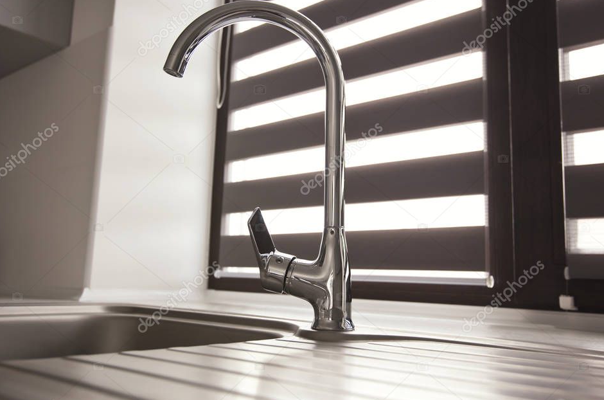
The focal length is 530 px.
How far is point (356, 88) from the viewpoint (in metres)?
1.26

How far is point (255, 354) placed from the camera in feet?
2.00

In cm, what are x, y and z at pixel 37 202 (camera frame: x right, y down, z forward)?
(-75, 1, 150)

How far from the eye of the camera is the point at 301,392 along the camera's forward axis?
16.9 inches

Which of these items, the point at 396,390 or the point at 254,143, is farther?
the point at 254,143

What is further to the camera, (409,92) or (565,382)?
(409,92)

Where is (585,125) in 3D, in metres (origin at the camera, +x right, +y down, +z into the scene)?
(0.48, -0.13, 0.89)

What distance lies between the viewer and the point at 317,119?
1.33 metres

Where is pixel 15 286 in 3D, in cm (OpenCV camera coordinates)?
(-83, 25, 153)

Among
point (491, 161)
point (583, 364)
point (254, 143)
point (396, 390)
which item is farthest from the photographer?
point (254, 143)

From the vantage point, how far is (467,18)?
109 cm

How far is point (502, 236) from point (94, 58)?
1.11m

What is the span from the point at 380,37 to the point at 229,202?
24.7 inches

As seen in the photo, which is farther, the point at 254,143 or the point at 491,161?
the point at 254,143

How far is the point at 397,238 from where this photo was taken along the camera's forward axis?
113 centimetres

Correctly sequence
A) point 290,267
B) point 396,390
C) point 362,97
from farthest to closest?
point 362,97 > point 290,267 > point 396,390

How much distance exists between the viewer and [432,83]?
3.70 feet

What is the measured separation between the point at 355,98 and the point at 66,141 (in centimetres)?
79

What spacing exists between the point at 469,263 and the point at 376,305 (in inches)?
8.9

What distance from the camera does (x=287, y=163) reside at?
1393 millimetres

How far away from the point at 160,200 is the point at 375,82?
670mm

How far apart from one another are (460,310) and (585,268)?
238mm

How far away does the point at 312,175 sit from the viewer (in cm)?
132
